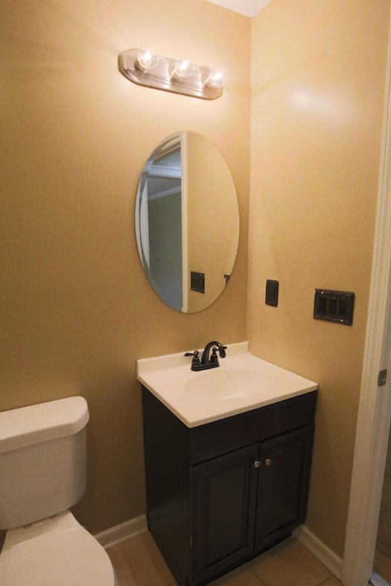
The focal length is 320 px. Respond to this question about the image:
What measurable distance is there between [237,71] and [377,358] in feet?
4.80

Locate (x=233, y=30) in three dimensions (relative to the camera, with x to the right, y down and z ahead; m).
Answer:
(0.18, -1.24, 1.59)

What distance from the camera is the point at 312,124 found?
136 centimetres

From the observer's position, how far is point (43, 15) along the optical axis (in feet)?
3.97

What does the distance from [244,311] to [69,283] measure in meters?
0.93

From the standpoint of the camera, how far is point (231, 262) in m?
1.70

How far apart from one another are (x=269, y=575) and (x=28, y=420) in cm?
124

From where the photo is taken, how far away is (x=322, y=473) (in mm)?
1380

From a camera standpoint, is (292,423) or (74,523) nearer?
(74,523)

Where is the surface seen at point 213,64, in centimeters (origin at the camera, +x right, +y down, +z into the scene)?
(8, -106, 155)

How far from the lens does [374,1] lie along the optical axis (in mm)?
1123

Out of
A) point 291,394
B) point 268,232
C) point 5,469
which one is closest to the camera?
point 5,469

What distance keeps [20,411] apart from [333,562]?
1498 mm

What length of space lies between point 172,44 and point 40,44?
55 centimetres

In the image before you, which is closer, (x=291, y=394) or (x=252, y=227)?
(x=291, y=394)

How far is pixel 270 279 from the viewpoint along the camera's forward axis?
1.62m

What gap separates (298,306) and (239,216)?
57 centimetres

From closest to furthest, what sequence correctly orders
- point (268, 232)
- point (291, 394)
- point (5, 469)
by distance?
point (5, 469)
point (291, 394)
point (268, 232)

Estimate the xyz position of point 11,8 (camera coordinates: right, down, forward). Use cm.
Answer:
(-64, -98, 116)

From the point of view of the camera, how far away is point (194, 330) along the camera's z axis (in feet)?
5.34

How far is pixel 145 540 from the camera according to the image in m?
1.53

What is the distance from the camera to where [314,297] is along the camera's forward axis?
4.55 feet

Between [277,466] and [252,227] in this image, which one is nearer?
[277,466]
